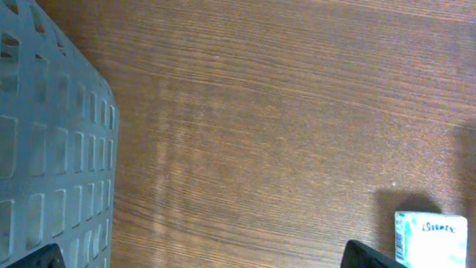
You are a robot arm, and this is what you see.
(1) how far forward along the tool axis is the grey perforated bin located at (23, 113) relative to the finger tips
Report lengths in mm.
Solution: 58
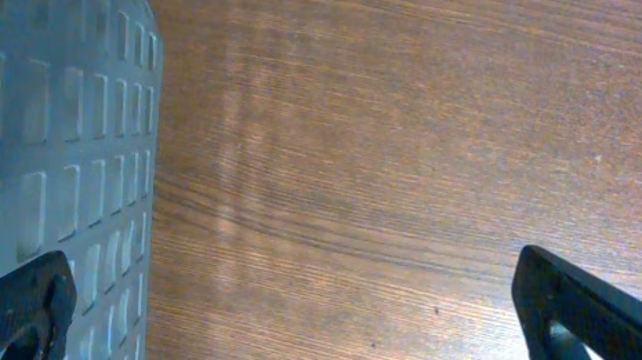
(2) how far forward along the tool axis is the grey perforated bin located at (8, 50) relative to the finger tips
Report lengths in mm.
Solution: 54
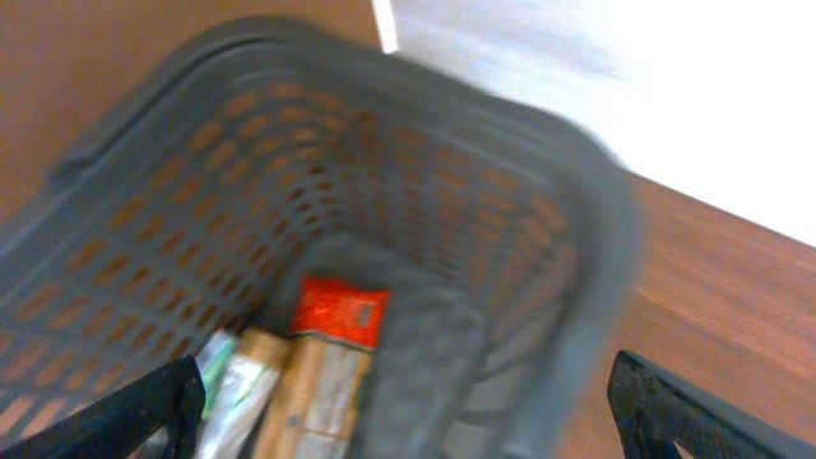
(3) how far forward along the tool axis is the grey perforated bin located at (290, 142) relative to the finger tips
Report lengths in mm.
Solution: 286
